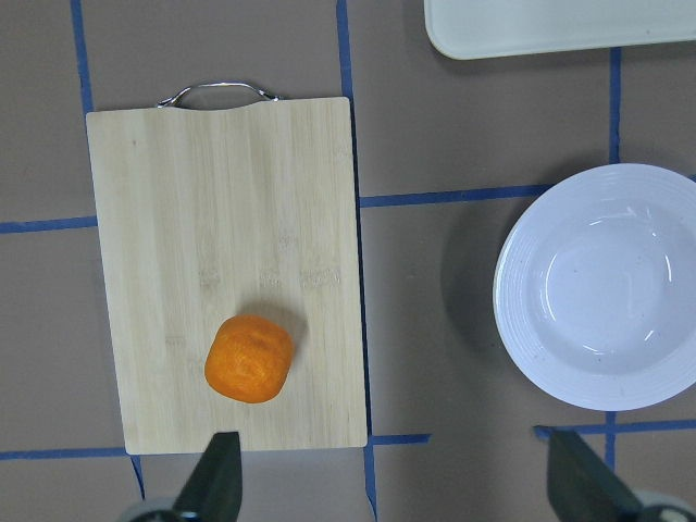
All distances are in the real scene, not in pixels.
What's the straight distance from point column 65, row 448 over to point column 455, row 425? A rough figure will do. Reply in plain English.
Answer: Around 400 mm.
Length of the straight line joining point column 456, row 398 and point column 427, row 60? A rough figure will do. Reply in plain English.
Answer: Just about 321 mm.
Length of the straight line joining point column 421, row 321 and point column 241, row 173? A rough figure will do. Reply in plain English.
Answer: They're about 219 mm apart.
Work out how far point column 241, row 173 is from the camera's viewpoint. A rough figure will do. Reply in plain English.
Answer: It's 460 mm away.
